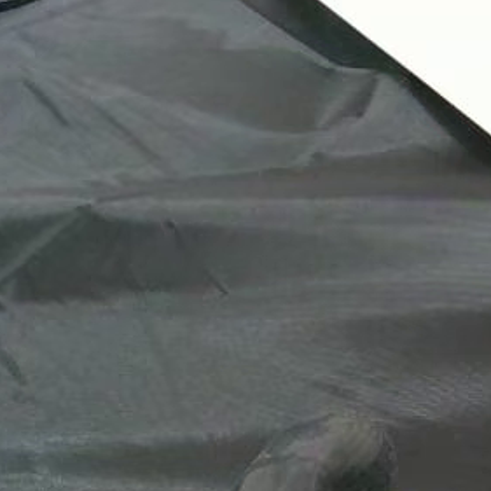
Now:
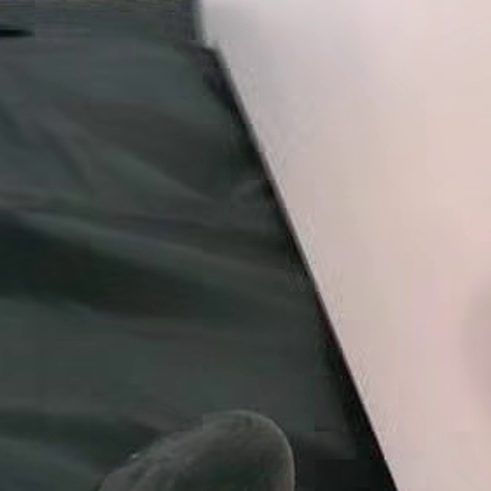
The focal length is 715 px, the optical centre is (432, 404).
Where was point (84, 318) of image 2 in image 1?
[206, 311]
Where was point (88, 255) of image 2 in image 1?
[185, 235]
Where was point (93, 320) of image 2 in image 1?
[216, 311]
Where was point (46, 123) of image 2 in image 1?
[90, 94]
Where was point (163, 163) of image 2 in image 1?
[229, 106]
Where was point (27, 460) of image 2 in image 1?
out of view
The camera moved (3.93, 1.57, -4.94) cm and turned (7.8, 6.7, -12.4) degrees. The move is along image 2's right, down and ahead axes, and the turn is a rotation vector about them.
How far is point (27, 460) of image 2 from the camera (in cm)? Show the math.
In image 1: out of view, so can't triangulate
Depth ≈ 22.1 cm
